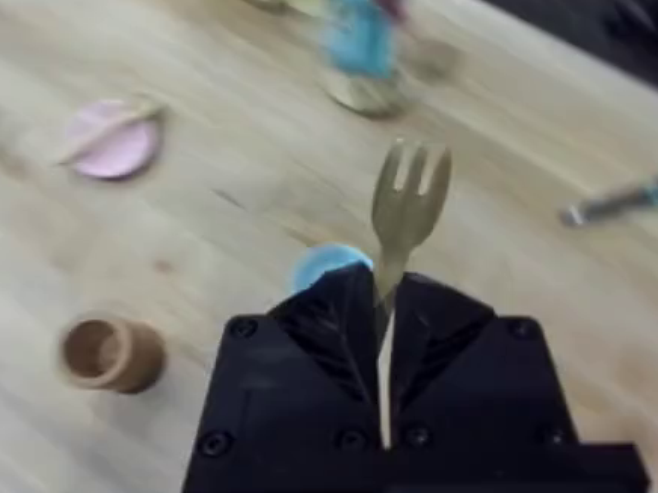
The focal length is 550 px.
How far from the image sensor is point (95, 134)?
53.7 cm

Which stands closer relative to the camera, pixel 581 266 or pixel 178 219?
pixel 581 266

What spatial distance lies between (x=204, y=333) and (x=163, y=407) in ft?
0.221

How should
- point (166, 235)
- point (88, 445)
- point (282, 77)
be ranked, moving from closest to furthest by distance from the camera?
1. point (88, 445)
2. point (166, 235)
3. point (282, 77)

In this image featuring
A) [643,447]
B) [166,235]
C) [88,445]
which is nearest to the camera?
[643,447]

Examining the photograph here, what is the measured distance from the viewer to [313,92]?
0.544 metres

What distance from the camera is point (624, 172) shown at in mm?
498

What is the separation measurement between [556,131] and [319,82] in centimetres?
23.6

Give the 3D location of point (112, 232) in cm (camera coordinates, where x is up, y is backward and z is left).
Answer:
(1.2, -52.0, 19.4)

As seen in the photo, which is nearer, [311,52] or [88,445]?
[88,445]

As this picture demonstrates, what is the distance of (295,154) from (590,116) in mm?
288

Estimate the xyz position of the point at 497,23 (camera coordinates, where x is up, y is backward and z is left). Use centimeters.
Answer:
(22.9, -55.1, -17.2)

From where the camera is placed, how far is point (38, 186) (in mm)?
538

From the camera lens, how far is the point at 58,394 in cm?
48.3

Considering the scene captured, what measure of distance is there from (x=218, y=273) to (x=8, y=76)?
0.298m

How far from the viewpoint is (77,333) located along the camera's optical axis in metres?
0.443

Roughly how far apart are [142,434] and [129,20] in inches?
15.94

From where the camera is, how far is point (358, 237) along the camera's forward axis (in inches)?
19.69

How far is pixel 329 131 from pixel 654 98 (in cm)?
32.0

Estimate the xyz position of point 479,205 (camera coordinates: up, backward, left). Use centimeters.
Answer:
(3.8, -50.0, -13.9)

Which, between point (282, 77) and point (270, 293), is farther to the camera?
point (282, 77)

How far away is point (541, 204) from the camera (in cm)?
49.5

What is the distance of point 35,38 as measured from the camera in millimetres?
583
